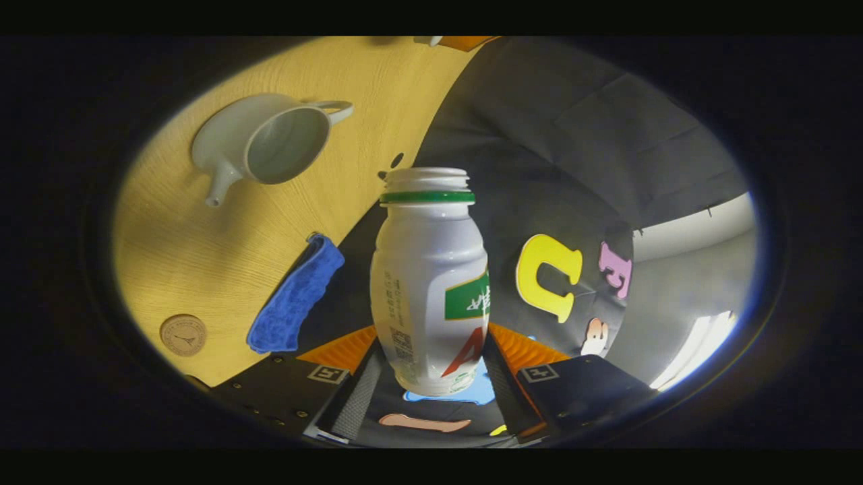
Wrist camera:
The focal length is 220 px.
### Please work out how wide the white bottle is.
5.2 centimetres

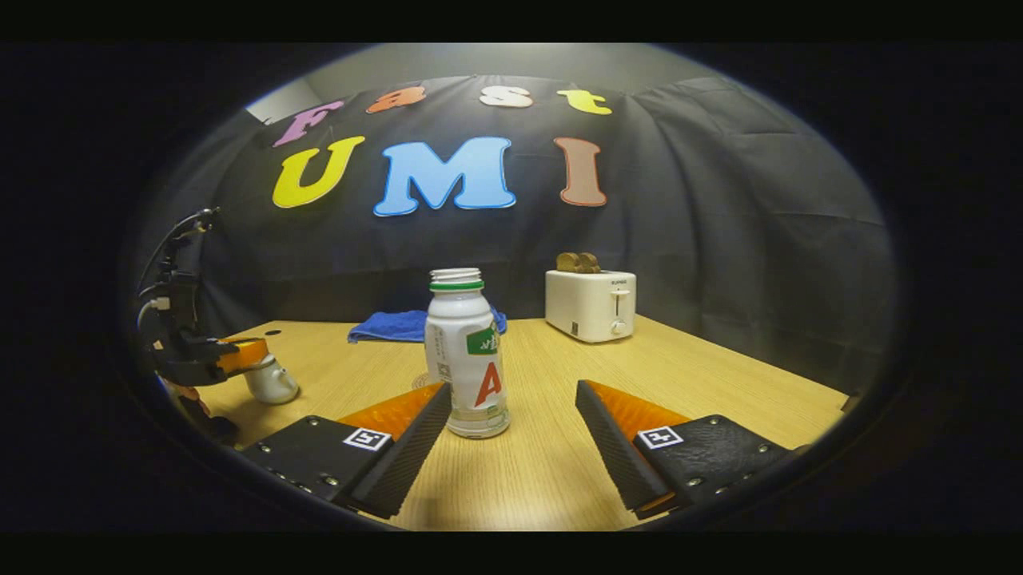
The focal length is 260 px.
### Please work out how wide the bottle at (463,336) is.
5.1 centimetres

